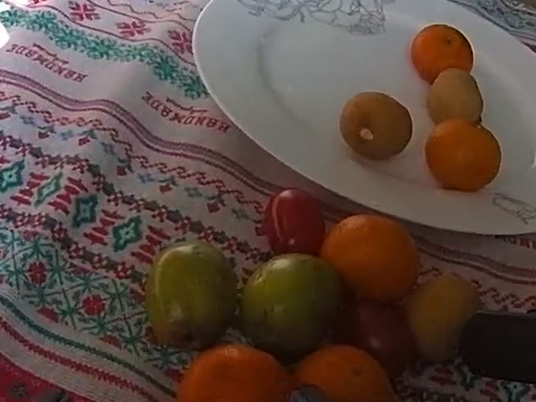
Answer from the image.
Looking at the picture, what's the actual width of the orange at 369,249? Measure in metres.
0.031 m
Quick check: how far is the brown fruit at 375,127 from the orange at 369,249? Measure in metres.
0.068 m
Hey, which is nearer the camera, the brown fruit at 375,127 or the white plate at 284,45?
the brown fruit
